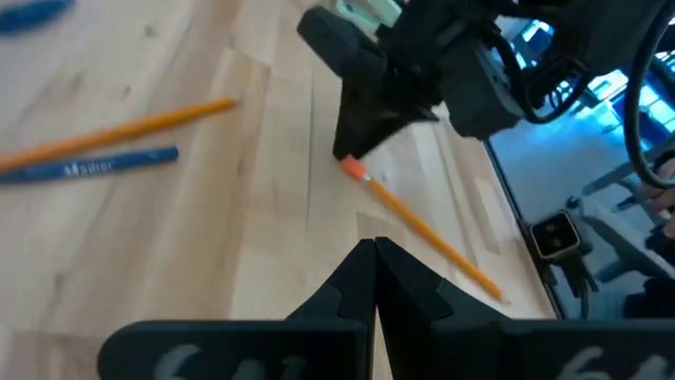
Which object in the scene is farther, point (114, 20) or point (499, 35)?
point (114, 20)

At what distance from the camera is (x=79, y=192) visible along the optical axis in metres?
0.179

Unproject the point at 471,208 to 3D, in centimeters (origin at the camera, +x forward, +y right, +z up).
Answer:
(37.7, 14.5, -1.7)

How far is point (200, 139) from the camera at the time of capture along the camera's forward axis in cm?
23.9

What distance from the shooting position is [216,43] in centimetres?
30.9

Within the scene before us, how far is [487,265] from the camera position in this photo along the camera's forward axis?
0.333 metres

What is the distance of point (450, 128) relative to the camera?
471mm

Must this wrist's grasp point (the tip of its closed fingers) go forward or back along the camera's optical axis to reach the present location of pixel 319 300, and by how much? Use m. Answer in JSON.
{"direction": "back", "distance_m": 0.044}

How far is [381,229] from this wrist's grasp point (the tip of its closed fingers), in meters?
0.175

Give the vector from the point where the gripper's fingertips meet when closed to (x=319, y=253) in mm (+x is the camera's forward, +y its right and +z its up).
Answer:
(127, -25, -23)

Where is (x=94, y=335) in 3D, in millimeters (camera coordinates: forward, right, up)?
(149, -109, -62)

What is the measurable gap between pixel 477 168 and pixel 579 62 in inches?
10.62

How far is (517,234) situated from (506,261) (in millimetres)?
60

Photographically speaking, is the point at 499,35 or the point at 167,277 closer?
the point at 167,277

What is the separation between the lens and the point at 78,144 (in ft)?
0.615

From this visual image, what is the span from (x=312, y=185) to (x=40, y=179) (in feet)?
0.537

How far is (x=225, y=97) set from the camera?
27.6 cm

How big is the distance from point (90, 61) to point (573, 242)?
461 millimetres

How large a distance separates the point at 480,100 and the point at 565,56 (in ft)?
0.159

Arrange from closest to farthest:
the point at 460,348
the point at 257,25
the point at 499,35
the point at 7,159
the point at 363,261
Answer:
the point at 460,348 < the point at 363,261 < the point at 7,159 < the point at 499,35 < the point at 257,25

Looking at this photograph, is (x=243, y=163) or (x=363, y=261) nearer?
(x=363, y=261)

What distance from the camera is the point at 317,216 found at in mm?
255

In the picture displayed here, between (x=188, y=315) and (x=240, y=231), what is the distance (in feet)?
0.192

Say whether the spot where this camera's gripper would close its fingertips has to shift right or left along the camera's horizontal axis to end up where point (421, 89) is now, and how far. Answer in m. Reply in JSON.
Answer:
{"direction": "right", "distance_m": 0.048}

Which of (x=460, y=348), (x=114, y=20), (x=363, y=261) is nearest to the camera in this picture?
(x=460, y=348)

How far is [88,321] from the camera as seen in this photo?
15.0cm

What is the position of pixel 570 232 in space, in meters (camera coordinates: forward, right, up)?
(0.369, 0.249, -0.043)
